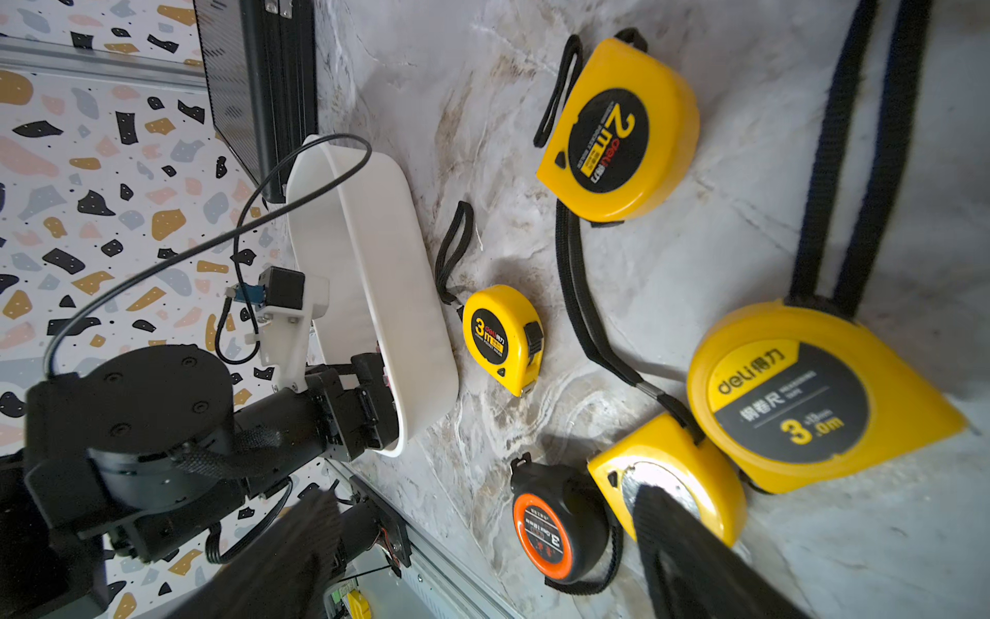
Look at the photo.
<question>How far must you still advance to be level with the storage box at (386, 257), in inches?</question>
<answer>7.0 in</answer>
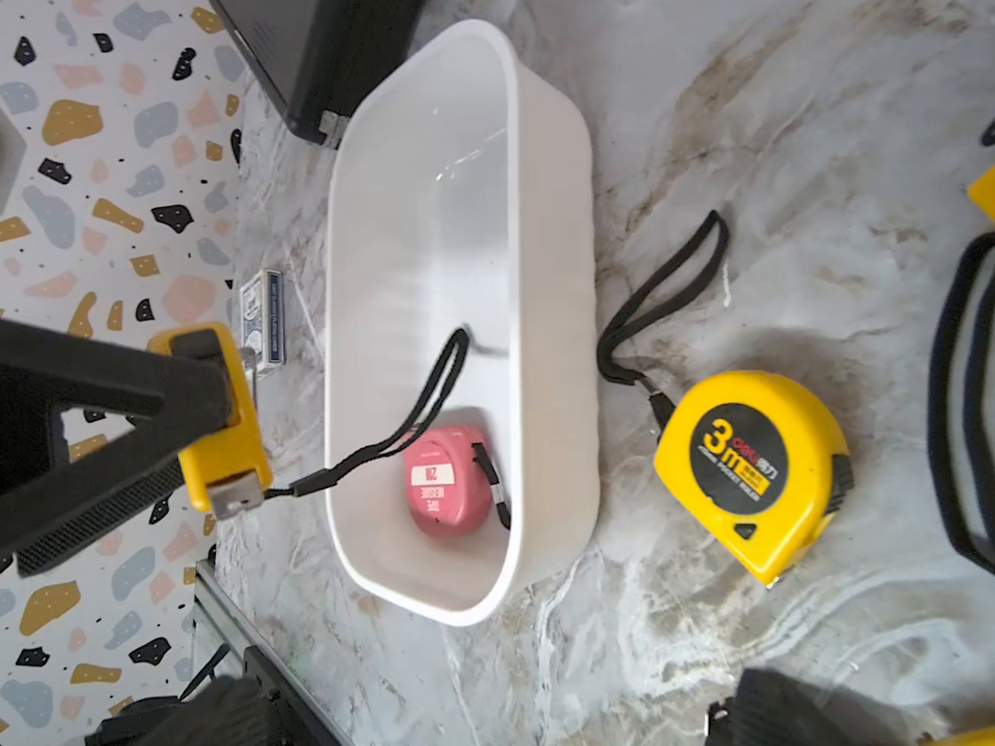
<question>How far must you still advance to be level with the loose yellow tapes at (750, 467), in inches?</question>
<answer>3.7 in</answer>
